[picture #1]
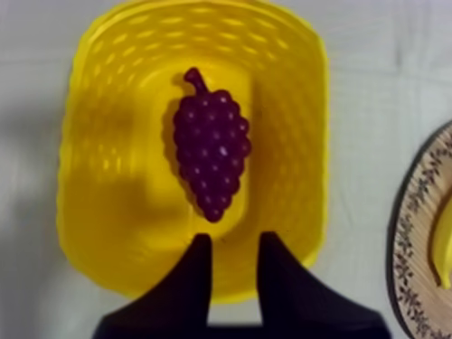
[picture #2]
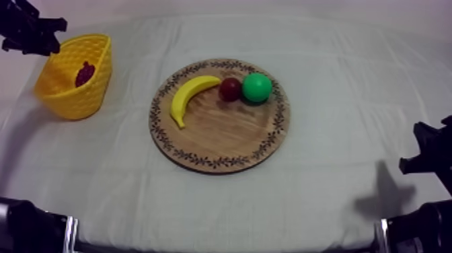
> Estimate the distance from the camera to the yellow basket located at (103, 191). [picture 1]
The depth is 29.8 cm.
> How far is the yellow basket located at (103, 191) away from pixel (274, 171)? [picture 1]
Around 15.7 cm.
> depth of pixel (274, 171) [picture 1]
Depth: 32.3 cm.
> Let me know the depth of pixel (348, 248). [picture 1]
34.9 cm.
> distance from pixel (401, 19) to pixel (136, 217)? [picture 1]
~38.9 cm
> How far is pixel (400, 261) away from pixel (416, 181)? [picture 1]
I get 9.0 cm.
